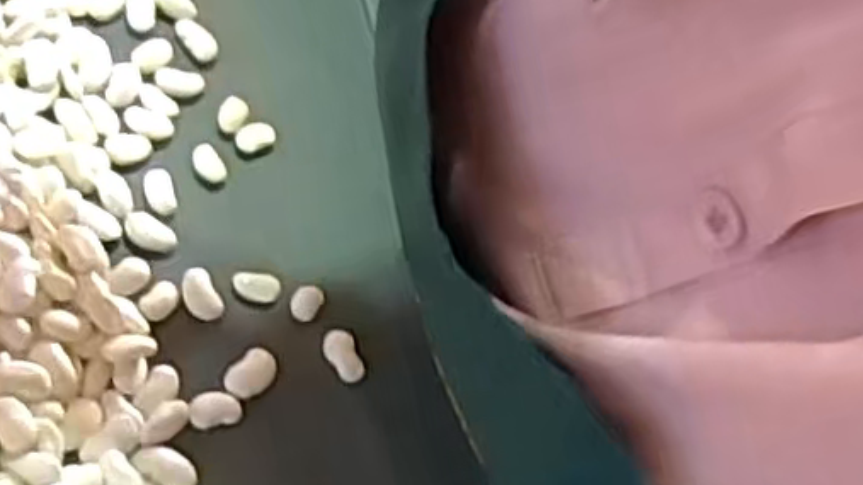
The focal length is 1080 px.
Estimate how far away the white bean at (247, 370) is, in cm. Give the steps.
Endpoints: (227, 392), (272, 354)
True size: about 2.2 cm
Size in pixels = sqrt((272 - 227)^2 + (392 - 354)^2) = 59 px
Distance from the camera = focal length * true size / size in pixels = 1080 * 2.2 / 59 = 40.3 cm
